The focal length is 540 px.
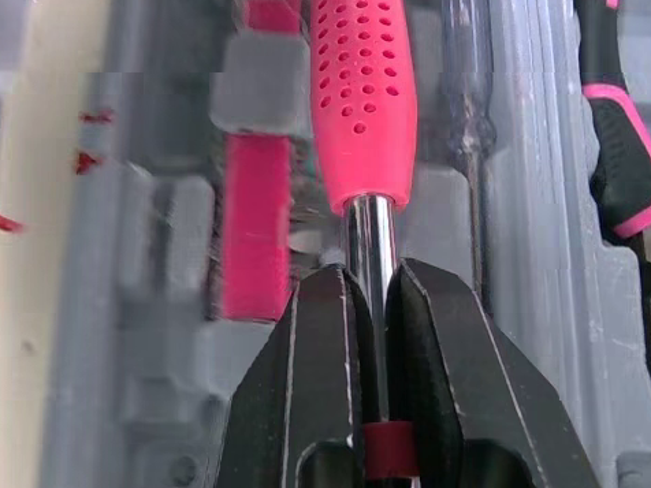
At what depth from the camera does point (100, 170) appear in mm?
133

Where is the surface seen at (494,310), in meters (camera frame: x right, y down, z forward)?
(0.044, 0.018, 0.139)

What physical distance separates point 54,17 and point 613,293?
0.590 ft

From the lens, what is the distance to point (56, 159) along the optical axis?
15.4 cm

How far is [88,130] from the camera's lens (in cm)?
13.4

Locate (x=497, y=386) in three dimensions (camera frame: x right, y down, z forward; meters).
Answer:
(0.020, 0.017, 0.062)

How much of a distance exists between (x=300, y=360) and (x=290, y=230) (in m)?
0.07

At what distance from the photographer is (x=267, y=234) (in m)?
0.13

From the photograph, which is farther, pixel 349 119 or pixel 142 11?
pixel 142 11

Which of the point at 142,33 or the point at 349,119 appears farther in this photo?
the point at 142,33

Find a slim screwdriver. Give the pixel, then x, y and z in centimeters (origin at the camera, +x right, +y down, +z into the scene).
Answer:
(468, 84), at (3.9, -4.4, 14.7)

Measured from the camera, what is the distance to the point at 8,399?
0.456ft

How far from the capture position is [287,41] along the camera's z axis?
14.3 centimetres

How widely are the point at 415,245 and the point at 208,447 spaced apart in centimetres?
7.3

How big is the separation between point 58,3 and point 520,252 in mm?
157

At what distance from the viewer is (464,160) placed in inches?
5.72

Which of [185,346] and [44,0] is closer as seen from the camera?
[185,346]

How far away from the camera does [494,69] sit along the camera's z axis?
146mm
